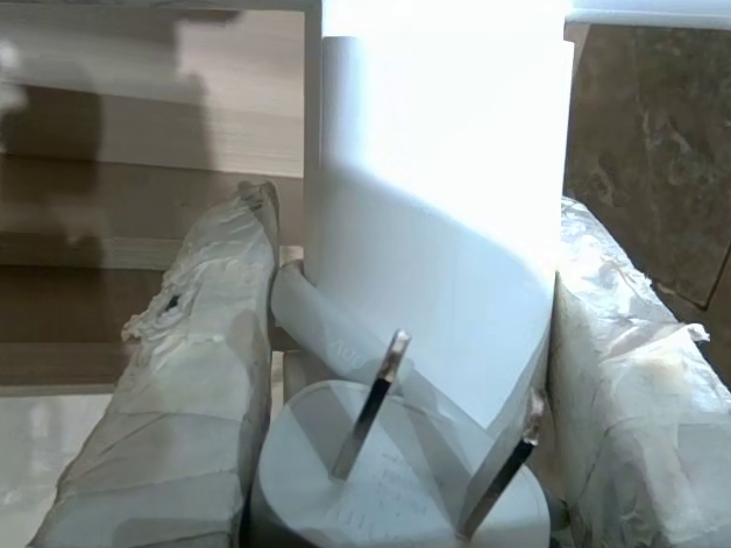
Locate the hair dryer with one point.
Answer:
(441, 173)

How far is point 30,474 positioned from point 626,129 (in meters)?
0.726

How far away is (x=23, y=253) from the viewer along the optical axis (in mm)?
369

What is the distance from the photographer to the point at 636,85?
0.527 meters

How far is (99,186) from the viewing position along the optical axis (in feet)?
1.458

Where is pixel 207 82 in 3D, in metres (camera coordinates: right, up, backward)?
(-0.103, 0.126, -0.484)

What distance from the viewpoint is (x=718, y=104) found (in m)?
0.464

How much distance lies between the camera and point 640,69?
20.57 inches

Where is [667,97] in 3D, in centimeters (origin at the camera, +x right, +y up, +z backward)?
(20.1, 11.8, -50.0)

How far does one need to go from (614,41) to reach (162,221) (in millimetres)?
353

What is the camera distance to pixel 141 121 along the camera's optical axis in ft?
1.574

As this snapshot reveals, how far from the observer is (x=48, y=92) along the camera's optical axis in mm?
456

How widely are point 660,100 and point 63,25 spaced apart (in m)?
0.390

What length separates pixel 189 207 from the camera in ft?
1.487

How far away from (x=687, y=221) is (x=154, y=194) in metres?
0.337

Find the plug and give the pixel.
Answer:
(395,511)
